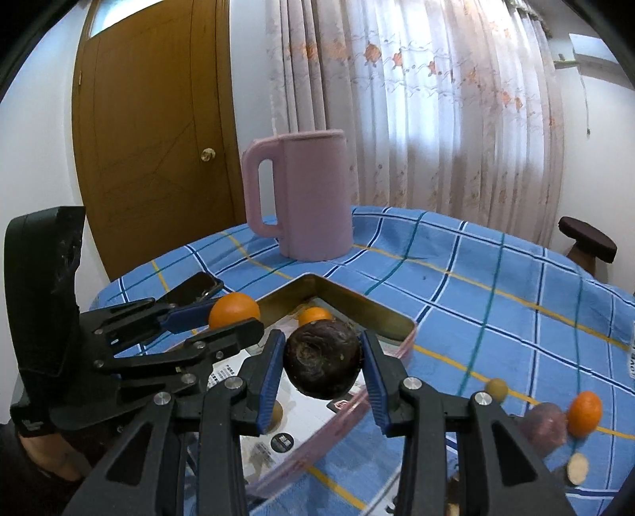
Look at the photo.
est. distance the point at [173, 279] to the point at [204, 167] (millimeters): 731
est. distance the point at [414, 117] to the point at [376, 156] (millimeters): 332
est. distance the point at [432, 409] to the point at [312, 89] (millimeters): 1027
